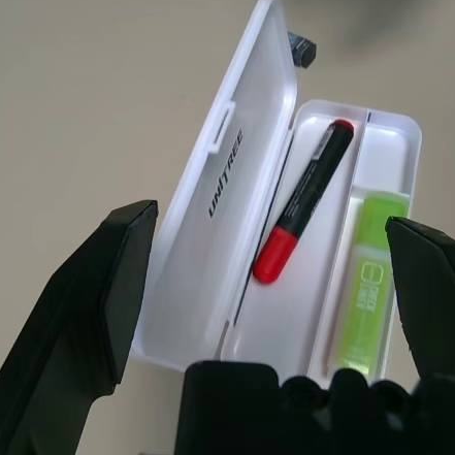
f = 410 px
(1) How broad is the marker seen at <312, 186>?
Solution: 1.7 cm
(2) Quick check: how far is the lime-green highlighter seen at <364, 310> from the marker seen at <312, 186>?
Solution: 8.2 cm
